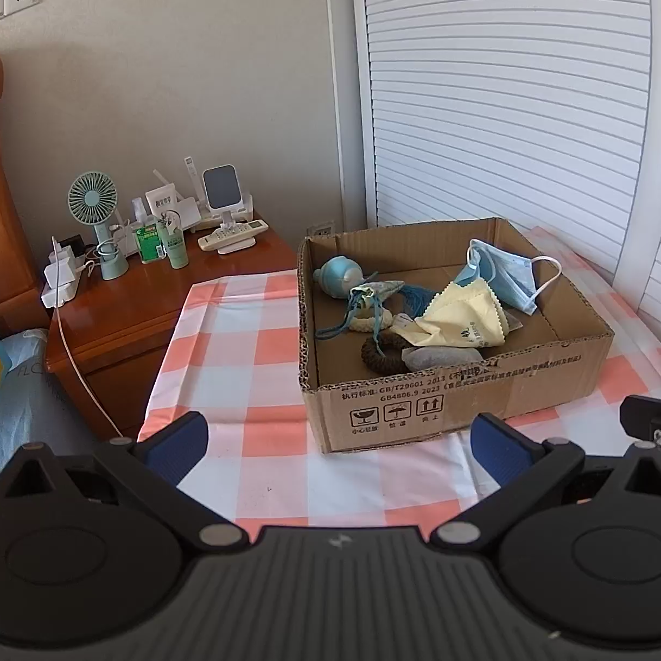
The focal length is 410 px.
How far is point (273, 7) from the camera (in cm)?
74.0
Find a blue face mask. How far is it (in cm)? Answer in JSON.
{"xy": [502, 276], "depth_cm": 40.6}
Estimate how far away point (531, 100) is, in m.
0.515
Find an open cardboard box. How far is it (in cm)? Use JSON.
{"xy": [453, 406], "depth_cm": 29.2}
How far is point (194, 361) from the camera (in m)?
0.411
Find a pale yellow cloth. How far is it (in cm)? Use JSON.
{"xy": [458, 317], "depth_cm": 37.1}
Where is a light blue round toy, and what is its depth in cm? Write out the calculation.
Position in the image: (339, 276)
Opposite edges: (323, 292), (355, 261)
Apparent size = √((355 − 323)² + (292 − 261)²) = 45 px
Physical size ≈ 4.8 cm
Distance = focal length × physical size ÷ apparent size = 410 × 4.8 ÷ 45 = 43.7 cm
